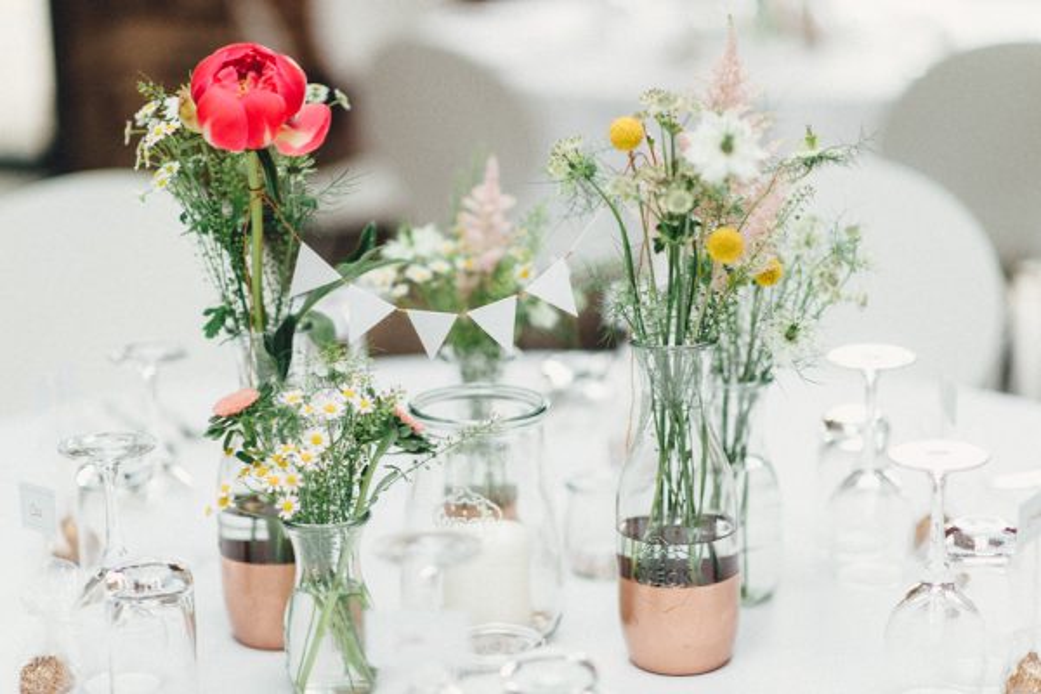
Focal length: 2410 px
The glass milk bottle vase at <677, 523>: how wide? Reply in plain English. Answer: About 0.3 feet, judging by the image.
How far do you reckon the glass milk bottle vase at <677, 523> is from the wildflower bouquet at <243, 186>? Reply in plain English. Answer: The distance is about 1.2 feet.
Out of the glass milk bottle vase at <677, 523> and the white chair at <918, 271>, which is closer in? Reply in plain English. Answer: Going with the glass milk bottle vase.
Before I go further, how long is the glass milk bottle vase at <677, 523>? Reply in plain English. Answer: Probably 0.7 feet.
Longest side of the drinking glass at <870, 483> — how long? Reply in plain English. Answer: Around 0.6 feet, longest side.
